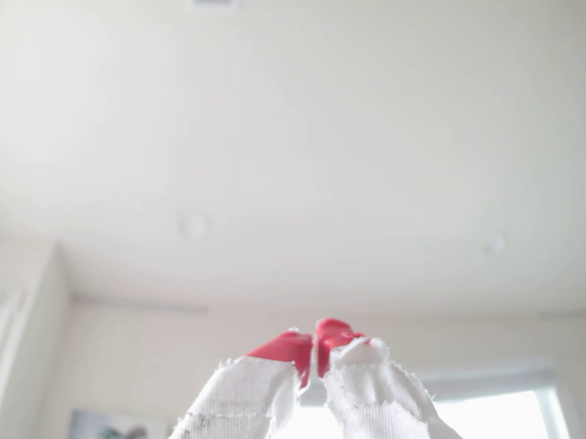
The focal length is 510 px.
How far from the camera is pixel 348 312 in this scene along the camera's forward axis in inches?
75.21

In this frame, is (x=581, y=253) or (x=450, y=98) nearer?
(x=450, y=98)

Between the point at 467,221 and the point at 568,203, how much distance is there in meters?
0.437

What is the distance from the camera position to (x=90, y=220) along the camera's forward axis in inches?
65.22

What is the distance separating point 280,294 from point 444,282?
62.6 cm

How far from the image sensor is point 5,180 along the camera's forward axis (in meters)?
1.538

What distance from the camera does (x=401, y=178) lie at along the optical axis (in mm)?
1559

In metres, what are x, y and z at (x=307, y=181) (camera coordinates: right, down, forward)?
(0.045, -0.120, 1.568)

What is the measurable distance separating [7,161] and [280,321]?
120.5 centimetres

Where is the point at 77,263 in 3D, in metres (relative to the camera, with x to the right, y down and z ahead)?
(-0.823, 0.166, 1.774)

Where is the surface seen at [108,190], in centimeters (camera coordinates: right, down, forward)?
(-61.2, -9.8, 158.2)

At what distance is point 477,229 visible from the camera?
1674 mm

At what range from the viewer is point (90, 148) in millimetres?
1483

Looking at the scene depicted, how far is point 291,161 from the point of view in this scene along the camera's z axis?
1.524 meters

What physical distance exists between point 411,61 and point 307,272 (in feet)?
2.760

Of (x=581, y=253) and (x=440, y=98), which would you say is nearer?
(x=440, y=98)

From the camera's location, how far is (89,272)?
5.925ft

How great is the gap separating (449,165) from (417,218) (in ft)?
0.733

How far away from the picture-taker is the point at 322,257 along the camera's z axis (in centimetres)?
174.4

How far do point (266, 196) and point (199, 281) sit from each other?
456mm
